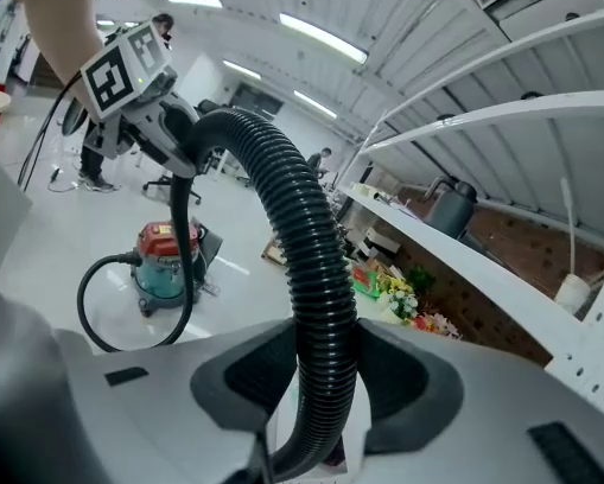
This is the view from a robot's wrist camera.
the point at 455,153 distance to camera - 58.8 centimetres.
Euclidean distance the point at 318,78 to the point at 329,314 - 465.3 centimetres.
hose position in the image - 311,280
